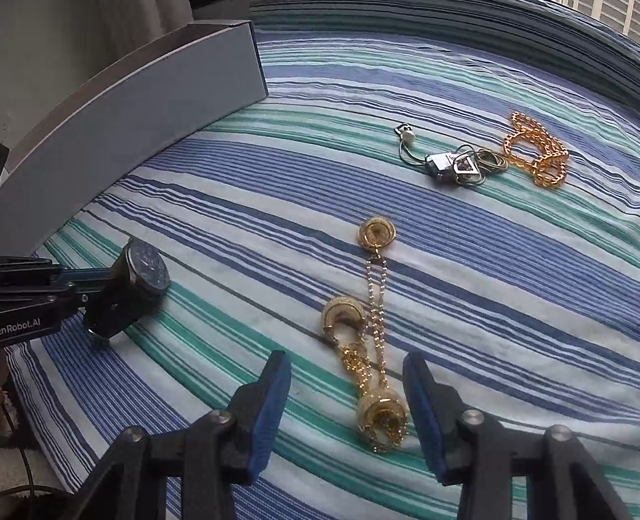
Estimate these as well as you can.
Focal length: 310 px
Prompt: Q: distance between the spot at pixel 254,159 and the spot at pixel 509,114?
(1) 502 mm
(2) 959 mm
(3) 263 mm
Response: (3) 263 mm

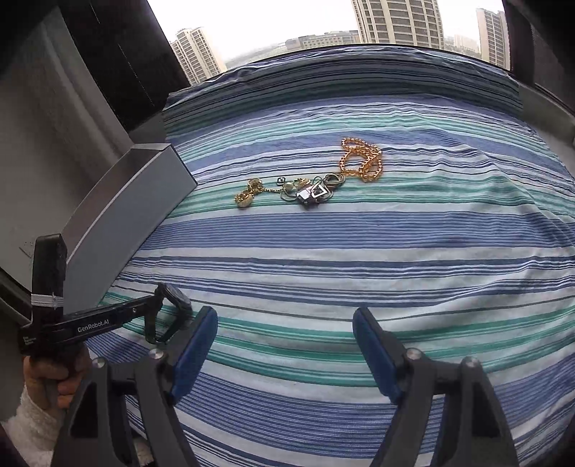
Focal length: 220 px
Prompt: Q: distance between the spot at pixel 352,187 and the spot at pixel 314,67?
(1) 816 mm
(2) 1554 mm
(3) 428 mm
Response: (3) 428 mm

